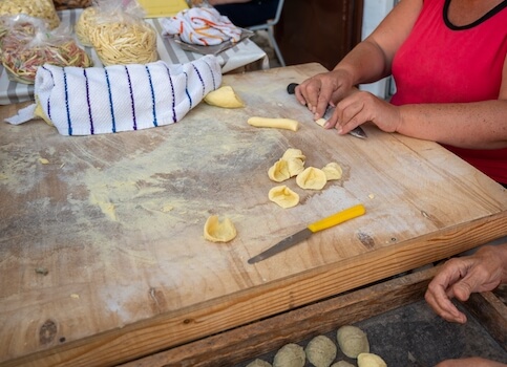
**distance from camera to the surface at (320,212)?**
121.4cm.

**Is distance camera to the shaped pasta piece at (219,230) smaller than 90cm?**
No.

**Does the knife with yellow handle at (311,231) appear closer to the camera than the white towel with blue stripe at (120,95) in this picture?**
Yes.

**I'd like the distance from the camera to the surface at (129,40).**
166.0cm.

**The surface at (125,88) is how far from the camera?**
142.9cm.

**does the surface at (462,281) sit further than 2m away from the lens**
No.

